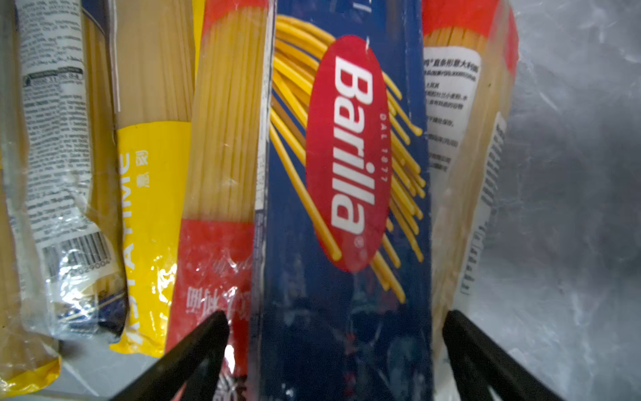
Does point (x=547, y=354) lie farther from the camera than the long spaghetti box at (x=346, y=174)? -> Yes
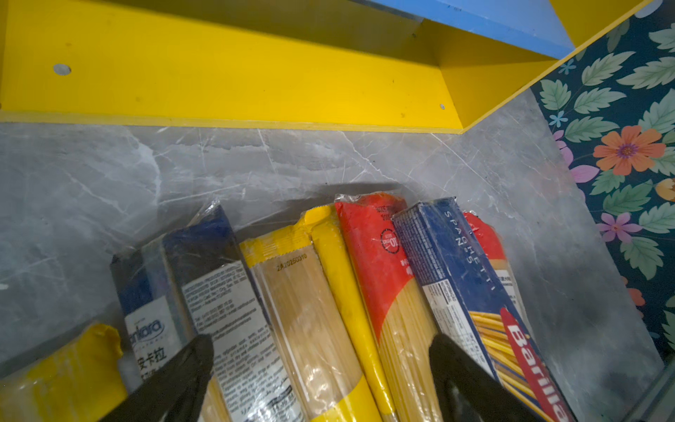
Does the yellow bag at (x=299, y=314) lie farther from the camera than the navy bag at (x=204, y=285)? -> Yes
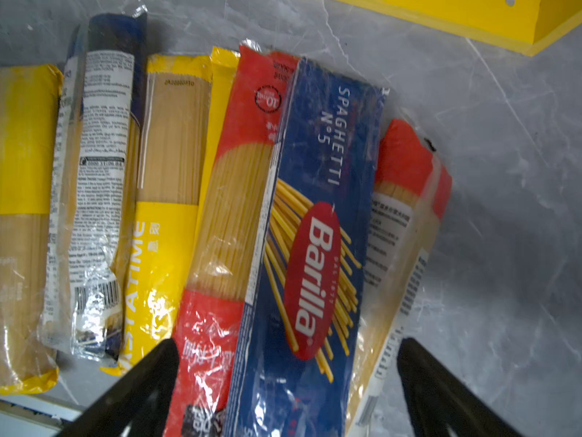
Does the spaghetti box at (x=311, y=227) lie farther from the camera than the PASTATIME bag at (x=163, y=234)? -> No
